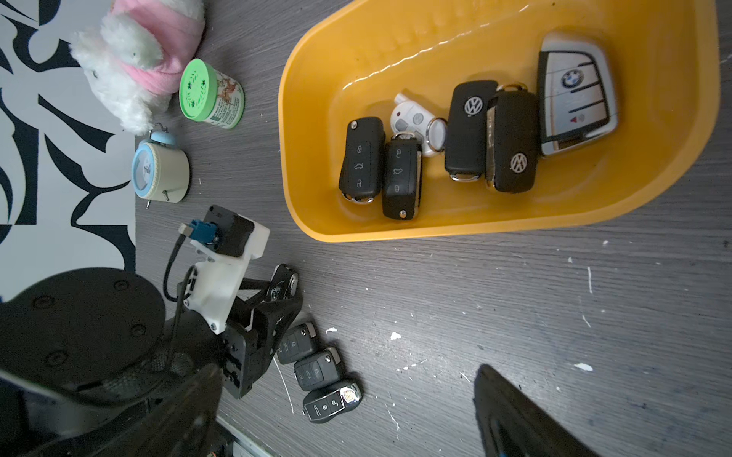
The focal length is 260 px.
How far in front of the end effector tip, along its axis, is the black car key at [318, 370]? 12.5 centimeters ahead.
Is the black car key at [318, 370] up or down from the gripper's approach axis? Go down.
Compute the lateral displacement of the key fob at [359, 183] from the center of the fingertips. It comes to 0.2 centimeters right.
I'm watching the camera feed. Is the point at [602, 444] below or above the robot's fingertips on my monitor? The point at [602, 444] appears below the robot's fingertips in the picture.
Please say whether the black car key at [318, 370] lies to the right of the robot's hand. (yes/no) no
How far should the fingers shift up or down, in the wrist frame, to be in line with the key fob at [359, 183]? A correction of 2.2 centimeters up.
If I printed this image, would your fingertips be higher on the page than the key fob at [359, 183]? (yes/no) No.
